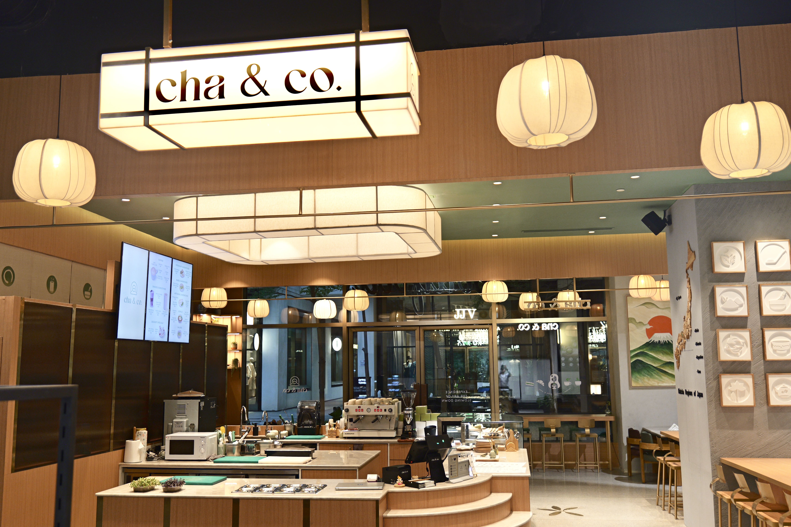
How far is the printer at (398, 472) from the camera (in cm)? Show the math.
Edges: (382, 476), (411, 471)
Actual size: about 23.7 cm
Size in the image = sqrt((411 - 382)^2 + (476 - 471)^2) = 29 px
Focal length: about 680 px
Depth = focal length * actual size / size in the image = 680 * 23.7 / 29 = 555.7 cm
